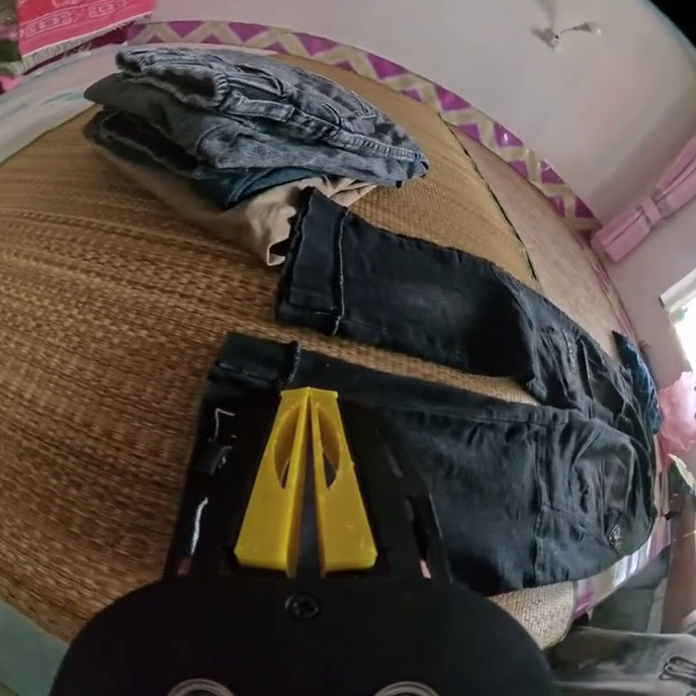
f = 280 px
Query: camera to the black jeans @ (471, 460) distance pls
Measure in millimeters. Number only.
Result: 246
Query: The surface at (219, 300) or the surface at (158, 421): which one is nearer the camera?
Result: surface at (158, 421)
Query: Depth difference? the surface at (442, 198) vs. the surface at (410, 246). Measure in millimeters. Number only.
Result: 186
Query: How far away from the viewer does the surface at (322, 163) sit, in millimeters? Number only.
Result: 269
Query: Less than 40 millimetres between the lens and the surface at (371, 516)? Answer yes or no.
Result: no
